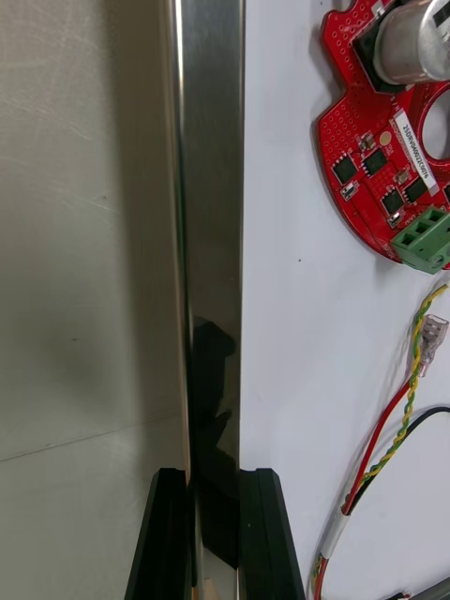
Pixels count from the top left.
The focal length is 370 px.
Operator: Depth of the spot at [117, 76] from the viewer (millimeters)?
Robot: Around 79 mm
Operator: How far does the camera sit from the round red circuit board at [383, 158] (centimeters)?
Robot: Around 10.0 cm
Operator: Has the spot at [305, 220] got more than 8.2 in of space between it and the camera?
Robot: No
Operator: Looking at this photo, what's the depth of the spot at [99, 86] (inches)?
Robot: Around 3.1 in
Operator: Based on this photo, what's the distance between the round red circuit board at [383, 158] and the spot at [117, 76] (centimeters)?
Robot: Around 7.1 cm
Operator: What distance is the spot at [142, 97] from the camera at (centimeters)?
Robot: Around 8.2 cm
